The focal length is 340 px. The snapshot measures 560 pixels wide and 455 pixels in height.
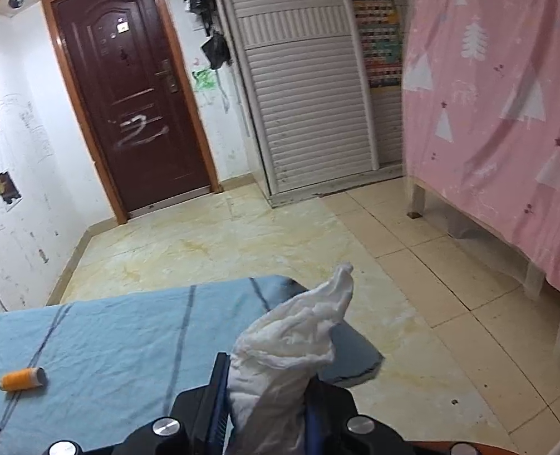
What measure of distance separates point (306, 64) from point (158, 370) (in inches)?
79.03

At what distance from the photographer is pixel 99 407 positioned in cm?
19.6

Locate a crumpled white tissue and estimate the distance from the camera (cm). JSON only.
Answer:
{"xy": [284, 377], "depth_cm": 9.0}

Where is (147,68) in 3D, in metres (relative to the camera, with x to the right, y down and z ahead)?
(-0.953, -1.223, 2.224)

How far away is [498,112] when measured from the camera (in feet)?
3.390

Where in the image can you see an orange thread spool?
[23,378]

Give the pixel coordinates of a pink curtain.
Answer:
(540,93)

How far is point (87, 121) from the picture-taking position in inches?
87.54

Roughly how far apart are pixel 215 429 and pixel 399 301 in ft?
4.350

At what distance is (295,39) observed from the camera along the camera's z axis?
1806mm

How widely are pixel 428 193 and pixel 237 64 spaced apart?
1.303 metres

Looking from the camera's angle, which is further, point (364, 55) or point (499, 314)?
point (364, 55)

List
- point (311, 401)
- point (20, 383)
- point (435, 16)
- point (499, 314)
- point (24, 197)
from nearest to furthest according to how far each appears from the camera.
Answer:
point (311, 401)
point (20, 383)
point (499, 314)
point (435, 16)
point (24, 197)

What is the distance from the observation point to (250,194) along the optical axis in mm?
2526

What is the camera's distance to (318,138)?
211.0cm

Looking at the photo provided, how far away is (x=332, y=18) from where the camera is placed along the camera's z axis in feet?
5.863

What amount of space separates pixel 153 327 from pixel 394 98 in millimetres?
2287

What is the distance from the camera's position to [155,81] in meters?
2.281

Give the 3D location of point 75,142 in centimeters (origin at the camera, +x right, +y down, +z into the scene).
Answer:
(-155.4, -71.6, 225.2)

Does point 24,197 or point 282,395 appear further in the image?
point 24,197
